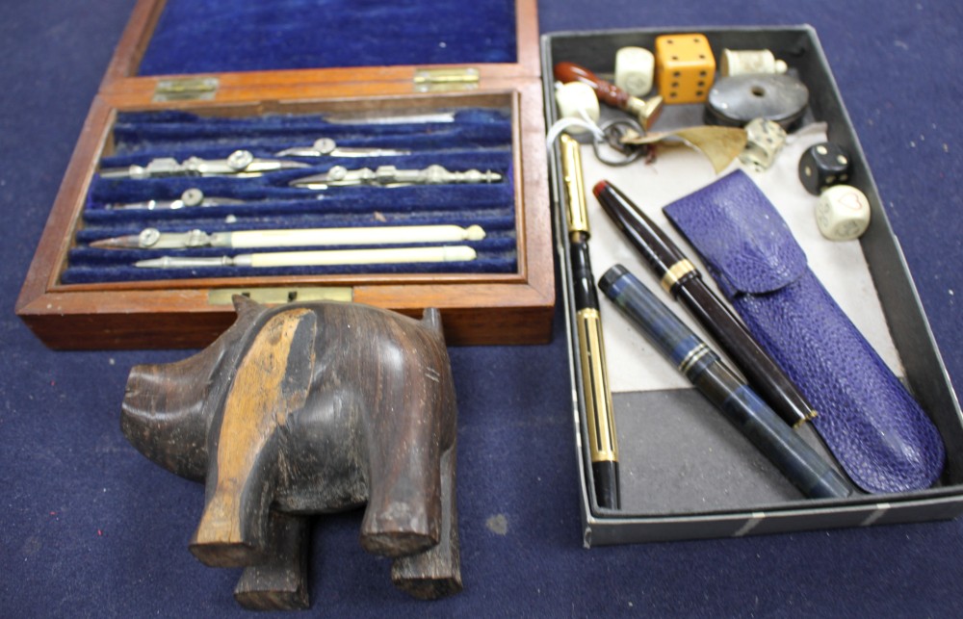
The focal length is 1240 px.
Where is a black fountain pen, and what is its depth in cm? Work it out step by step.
Pixel: (589, 334)
Opposite edges: (569, 138), (610, 507)
Apparent size = √((610 - 569)² + (507 - 138)²) = 371 px
Real size ≈ 12.8 cm
Depth = focal length × real size / apparent size = 1240 × 12.8 / 371 = 42.8 cm
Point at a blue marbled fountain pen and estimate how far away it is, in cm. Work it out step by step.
Pixel: (724, 388)
Opposite edges: (605, 272), (847, 496)
Apparent size = √((847 - 605)² + (496 - 272)²) = 330 px
Real size ≈ 11.1 cm
Depth = focal length × real size / apparent size = 1240 × 11.1 / 330 = 41.7 cm
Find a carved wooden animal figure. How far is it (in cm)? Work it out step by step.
Pixel: (309, 441)
Opposite edges: (127, 392), (454, 481)
Apparent size = √((454 - 127)² + (481 - 392)²) = 339 px
Real size ≈ 10.0 cm
Depth = focal length × real size / apparent size = 1240 × 10.0 / 339 = 36.6 cm
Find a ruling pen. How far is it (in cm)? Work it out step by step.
Pixel: (293, 236)
Opposite edges: (91, 245), (483, 233)
Apparent size = √((483 - 91)² + (245 - 233)²) = 392 px
Real size ≈ 14.6 cm
Depth = focal length × real size / apparent size = 1240 × 14.6 / 392 = 46.2 cm
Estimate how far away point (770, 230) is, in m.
0.45
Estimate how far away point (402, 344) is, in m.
0.37
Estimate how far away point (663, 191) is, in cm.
47.8
